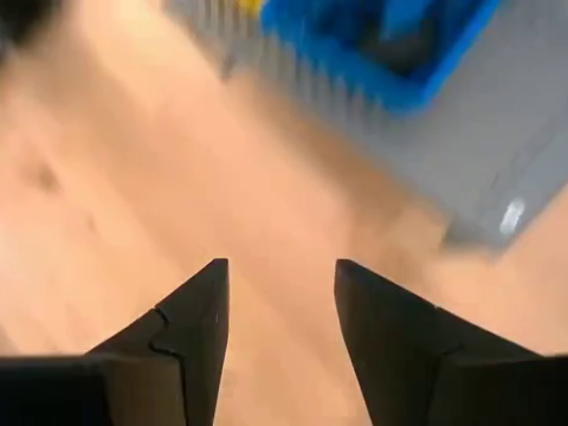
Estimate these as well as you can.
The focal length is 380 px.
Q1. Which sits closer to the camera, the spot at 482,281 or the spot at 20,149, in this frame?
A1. The spot at 482,281

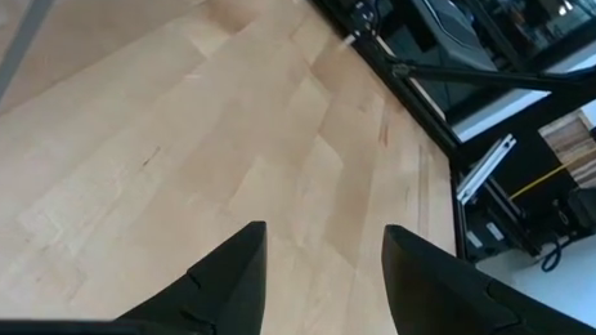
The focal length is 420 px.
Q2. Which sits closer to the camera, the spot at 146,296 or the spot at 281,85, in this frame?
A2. The spot at 146,296

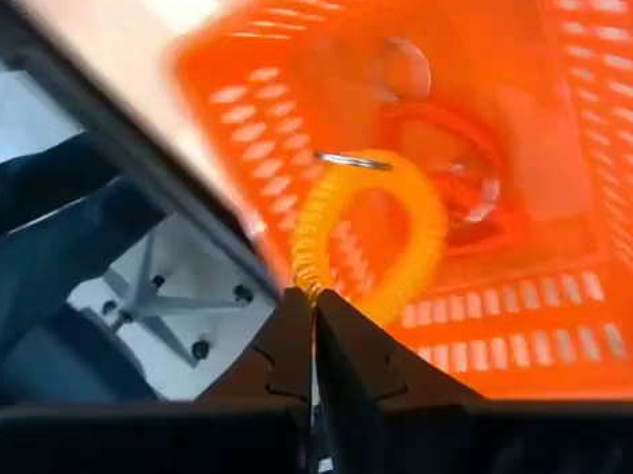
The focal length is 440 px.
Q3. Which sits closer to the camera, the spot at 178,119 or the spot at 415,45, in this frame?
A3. The spot at 415,45

